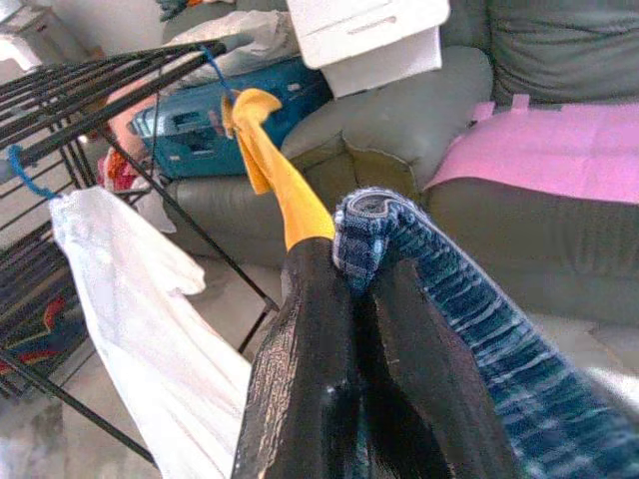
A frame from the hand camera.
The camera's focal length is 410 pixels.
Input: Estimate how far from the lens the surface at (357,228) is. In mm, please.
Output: 76 mm
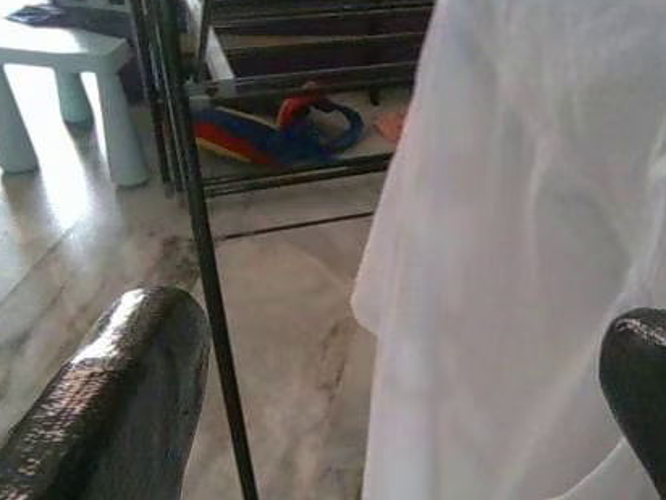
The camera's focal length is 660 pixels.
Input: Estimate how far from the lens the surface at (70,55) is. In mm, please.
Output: 1193 mm
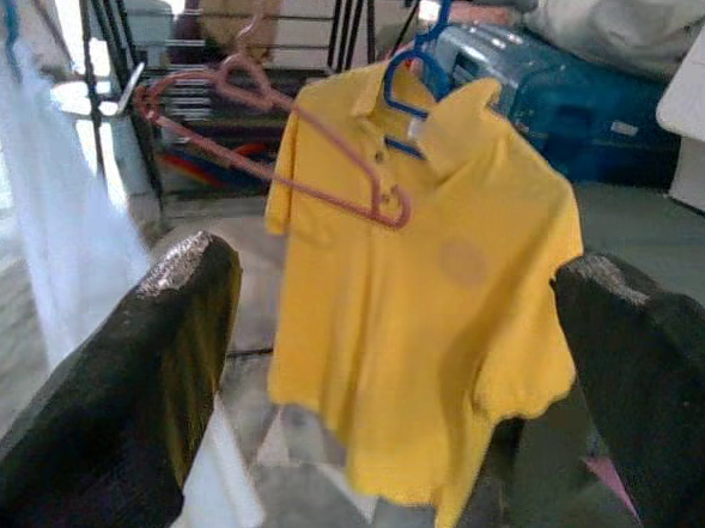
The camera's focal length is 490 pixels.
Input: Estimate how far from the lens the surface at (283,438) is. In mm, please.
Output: 975 mm
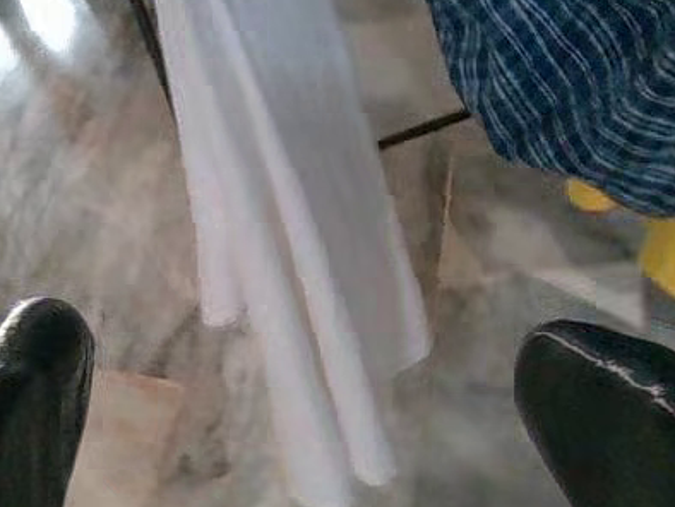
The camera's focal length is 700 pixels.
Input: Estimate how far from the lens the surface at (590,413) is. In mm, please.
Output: 87 mm
